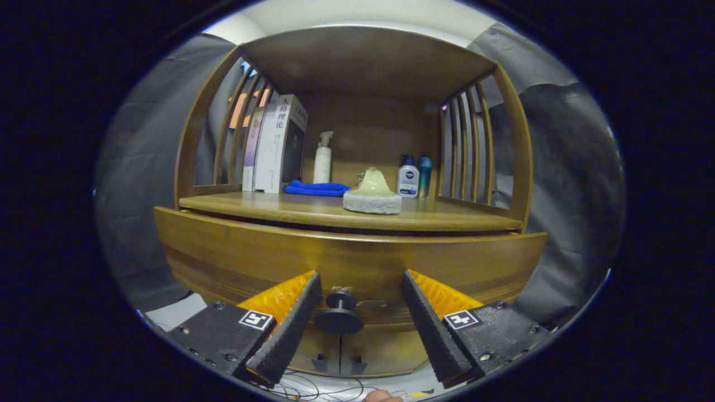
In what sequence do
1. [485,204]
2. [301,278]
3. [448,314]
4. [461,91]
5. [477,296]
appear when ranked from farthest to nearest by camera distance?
[461,91], [485,204], [477,296], [301,278], [448,314]

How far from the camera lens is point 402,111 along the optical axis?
50.1cm

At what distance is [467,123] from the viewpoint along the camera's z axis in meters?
0.358

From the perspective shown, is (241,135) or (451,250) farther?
(241,135)

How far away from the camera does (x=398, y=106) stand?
497 millimetres

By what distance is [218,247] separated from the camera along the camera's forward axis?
0.132 metres

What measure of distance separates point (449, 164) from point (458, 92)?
26.2 centimetres

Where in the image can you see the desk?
[313,211]

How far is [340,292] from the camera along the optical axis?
0.134 metres

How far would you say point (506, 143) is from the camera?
0.614 meters

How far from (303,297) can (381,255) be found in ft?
0.236

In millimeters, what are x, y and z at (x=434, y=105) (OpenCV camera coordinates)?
(244, -383, 485)

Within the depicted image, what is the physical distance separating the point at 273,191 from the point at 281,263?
26.7cm

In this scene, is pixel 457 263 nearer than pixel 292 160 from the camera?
Yes

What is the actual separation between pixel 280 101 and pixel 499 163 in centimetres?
95.1

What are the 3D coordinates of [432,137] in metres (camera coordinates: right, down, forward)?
(0.226, -0.246, 0.517)

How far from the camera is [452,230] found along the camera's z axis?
18.4cm

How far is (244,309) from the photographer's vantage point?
0.063m
